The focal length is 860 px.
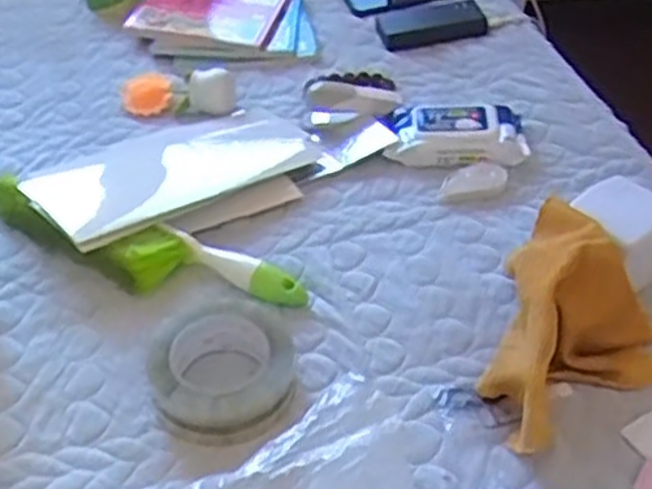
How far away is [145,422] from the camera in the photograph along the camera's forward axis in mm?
703

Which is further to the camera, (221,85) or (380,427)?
(221,85)

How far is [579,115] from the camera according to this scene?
981mm

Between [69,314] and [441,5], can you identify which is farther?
[441,5]

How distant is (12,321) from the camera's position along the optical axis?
0.773 metres

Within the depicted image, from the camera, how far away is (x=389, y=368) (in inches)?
29.31

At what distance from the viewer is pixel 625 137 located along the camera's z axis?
3.132ft

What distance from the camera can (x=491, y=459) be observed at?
0.668m

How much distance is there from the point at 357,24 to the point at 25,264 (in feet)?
1.864

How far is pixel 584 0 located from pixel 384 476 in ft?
5.434

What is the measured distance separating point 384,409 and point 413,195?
0.341 meters

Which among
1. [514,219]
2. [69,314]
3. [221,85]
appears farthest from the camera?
[221,85]

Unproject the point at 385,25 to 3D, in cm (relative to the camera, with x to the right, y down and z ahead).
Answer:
(8.0, -29.3, 114.2)

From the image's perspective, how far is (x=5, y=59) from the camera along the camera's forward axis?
109.3 centimetres

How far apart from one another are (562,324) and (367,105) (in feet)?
1.278

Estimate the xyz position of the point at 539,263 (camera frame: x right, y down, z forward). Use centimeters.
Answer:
(18.2, 1.6, 72.1)

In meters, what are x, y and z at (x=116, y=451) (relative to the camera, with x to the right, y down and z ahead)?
(-0.165, 0.164, 0.679)

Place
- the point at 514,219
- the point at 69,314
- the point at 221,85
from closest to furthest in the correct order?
the point at 69,314
the point at 514,219
the point at 221,85

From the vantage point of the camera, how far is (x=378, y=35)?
113.6 centimetres

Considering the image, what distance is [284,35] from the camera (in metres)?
1.135

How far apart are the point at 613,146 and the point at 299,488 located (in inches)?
22.33

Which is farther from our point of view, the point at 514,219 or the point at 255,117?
the point at 255,117

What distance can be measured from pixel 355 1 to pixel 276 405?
0.698 metres
